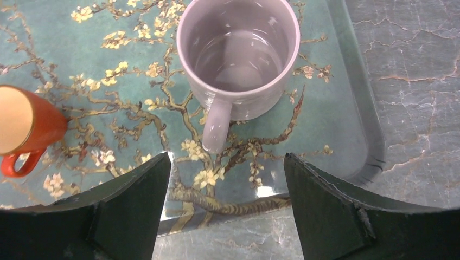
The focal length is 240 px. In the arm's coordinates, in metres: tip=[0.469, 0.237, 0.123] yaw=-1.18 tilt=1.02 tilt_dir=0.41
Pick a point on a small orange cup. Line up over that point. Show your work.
Small orange cup: pixel (32, 120)
Where the gripper would land: (231, 159)
Error right in the image ≈ -0.174 m
Error up in the image ≈ 0.034 m
Image right, in the arm's axes = (cos(yaw), sin(yaw)) = (cos(-1.18), sin(-1.18)) = (0.381, -0.925)
Image up, in the arm's axes = (-sin(yaw), cos(yaw)) = (0.925, 0.381)
Move = error right * image right + error up * image up = -0.174 * (0.381, -0.925) + 0.034 * (0.925, 0.381) = (-0.035, 0.174) m
Target = tip + move = (0.469, 0.237) + (-0.035, 0.174) = (0.434, 0.411) m
Distance to move = sqrt((-0.035)^2 + 0.174^2) = 0.177 m
Already lined up (within 0.02 m)? 0.177 >= 0.02, so no
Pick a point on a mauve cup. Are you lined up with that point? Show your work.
Mauve cup: pixel (238, 34)
Where the gripper would land: (231, 159)
Error right in the image ≈ 0.010 m
Error up in the image ≈ 0.134 m
Image right, in the arm's axes = (cos(yaw), sin(yaw)) = (cos(-1.18), sin(-1.18)) = (0.381, -0.925)
Image up, in the arm's axes = (-sin(yaw), cos(yaw)) = (0.925, 0.381)
Move = error right * image right + error up * image up = 0.010 * (0.381, -0.925) + 0.134 * (0.925, 0.381) = (0.128, 0.042) m
Target = tip + move = (0.469, 0.237) + (0.128, 0.042) = (0.597, 0.279) m
Distance to move = sqrt(0.128^2 + 0.042^2) = 0.135 m
Lined up (within 0.02 m)? 0.135 >= 0.02, so no
